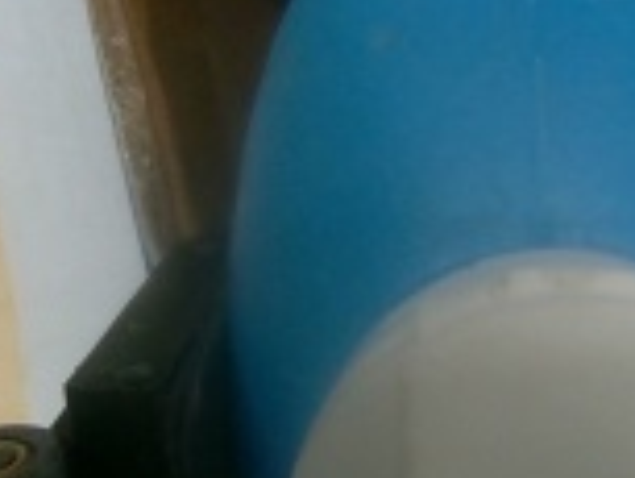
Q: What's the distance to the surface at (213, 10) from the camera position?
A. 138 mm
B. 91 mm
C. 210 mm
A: A. 138 mm
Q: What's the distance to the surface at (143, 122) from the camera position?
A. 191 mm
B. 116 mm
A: B. 116 mm
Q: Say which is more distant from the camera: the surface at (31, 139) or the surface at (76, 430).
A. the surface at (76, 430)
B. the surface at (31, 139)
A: B. the surface at (31, 139)
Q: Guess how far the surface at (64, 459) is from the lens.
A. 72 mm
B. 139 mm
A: A. 72 mm
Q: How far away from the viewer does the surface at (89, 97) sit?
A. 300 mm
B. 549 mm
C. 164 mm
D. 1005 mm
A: A. 300 mm
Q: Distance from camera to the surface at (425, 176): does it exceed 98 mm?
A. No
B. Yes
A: A. No
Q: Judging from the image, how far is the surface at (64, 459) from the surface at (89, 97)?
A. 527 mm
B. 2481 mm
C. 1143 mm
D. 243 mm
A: D. 243 mm
